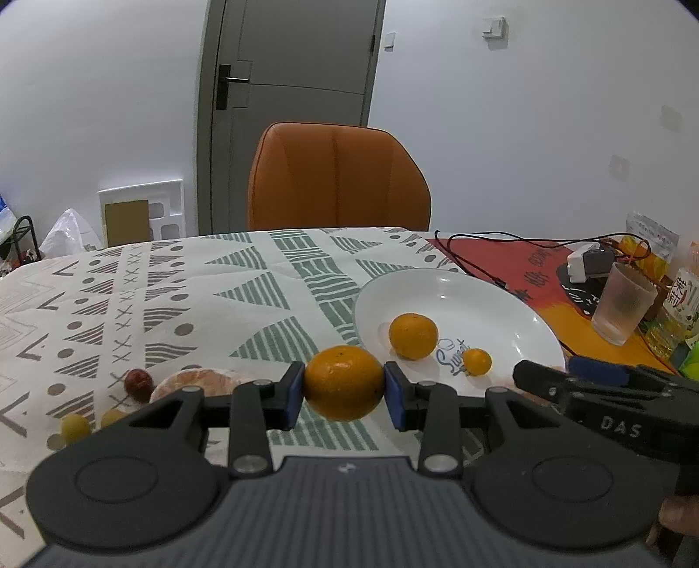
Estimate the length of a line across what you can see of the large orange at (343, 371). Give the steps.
Real span: about 3.0 cm
Edges: (343, 345), (343, 420)
Apparent span = 420 - 345 = 75 px
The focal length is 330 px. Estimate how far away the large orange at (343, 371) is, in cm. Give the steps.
Distance from the camera = focal length * real span / apparent span = 330 * 3.0 / 75 = 13.2 cm
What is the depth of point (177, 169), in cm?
135.3
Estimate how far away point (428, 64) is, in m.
1.08
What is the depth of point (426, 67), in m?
1.09
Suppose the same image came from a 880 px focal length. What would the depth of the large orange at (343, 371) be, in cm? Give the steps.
Distance from the camera = focal length * real span / apparent span = 880 * 3.0 / 75 = 35.2 cm
